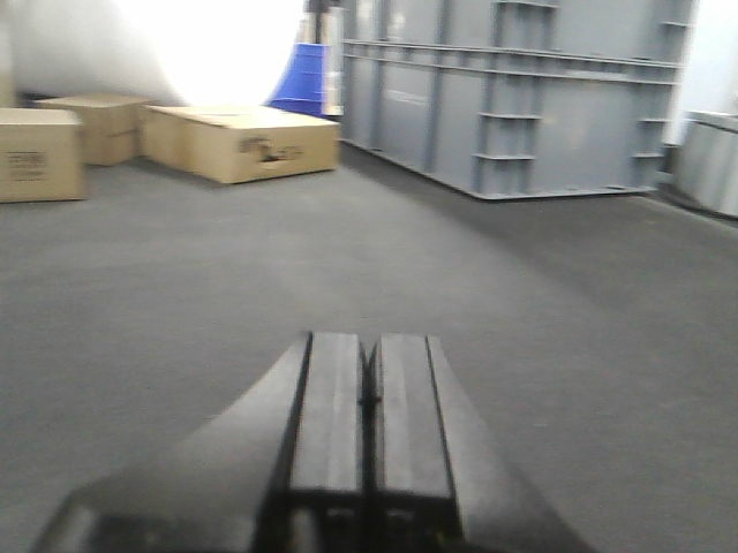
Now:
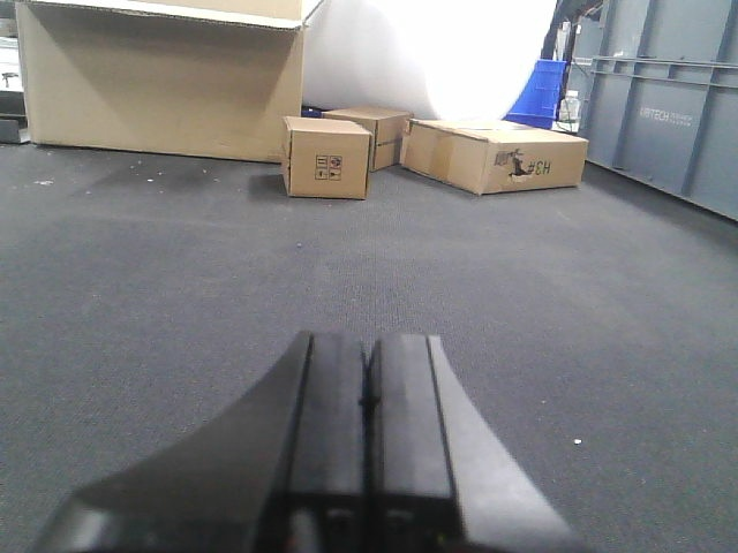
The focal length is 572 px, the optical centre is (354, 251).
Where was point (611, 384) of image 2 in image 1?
hidden
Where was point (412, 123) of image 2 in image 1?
[148, 111]
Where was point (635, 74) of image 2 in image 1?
[380, 57]
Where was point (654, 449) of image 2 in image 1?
hidden
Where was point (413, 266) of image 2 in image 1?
[114, 275]
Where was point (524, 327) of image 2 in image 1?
[225, 332]
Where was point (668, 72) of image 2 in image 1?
[404, 54]
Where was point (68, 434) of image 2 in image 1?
out of view
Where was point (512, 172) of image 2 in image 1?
[260, 159]
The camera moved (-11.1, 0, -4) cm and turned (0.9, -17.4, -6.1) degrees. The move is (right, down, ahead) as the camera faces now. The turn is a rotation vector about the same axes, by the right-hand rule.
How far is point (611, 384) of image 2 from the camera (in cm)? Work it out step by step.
In image 1: hidden, so can't triangulate
Depth ≈ 40.7 cm
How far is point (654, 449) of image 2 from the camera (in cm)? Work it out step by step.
In image 1: hidden, so can't triangulate
Depth ≈ 34.1 cm
